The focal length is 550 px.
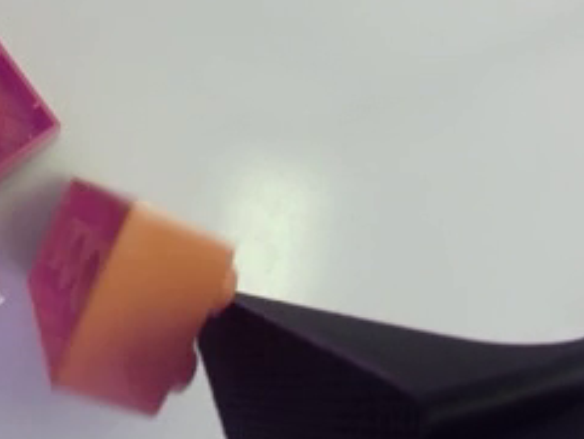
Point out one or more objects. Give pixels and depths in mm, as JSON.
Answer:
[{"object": "tilted orange-red brick", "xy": [124, 309], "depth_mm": 92}]

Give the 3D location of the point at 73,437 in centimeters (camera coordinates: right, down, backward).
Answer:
(-5.5, 6.2, -13.6)

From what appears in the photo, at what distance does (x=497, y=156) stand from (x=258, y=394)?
0.145 m

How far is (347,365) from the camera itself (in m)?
0.073

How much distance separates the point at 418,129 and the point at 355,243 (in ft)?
0.150

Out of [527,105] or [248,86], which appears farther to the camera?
[527,105]

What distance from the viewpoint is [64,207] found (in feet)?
0.410

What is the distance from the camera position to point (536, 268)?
212 millimetres

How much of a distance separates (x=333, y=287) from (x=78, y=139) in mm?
87

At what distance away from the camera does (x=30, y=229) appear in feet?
0.431

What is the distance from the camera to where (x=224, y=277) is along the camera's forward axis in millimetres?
102

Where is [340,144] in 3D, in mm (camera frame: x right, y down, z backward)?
(16, -23, -172)

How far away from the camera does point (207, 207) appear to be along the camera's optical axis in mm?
153

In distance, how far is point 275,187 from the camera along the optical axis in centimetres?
16.2

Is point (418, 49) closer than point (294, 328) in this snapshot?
No

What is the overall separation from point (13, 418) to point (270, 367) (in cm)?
8.2

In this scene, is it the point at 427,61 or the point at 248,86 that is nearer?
the point at 248,86

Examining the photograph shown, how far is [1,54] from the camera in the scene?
109mm
